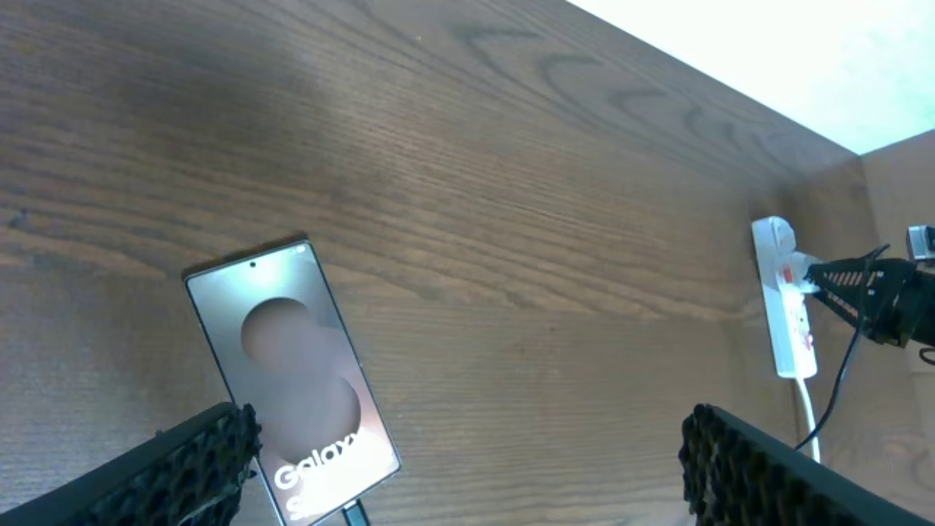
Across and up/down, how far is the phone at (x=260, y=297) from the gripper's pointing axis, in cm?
12.8 cm to the left, then 7.2 cm down
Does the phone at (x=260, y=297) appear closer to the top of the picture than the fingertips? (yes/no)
yes
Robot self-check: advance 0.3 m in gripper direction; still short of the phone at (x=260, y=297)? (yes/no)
no
